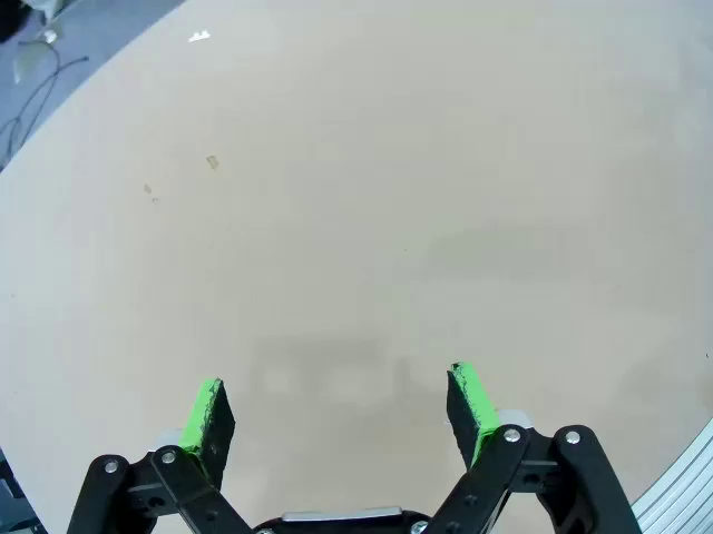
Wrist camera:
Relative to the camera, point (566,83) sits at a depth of 10.7 inches.
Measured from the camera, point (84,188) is 11.6 inches away.
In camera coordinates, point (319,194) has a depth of 10.9 inches.
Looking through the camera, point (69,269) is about 11.3 inches away.
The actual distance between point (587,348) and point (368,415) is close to 6.2 inches.
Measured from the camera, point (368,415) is 9.9 inches away.
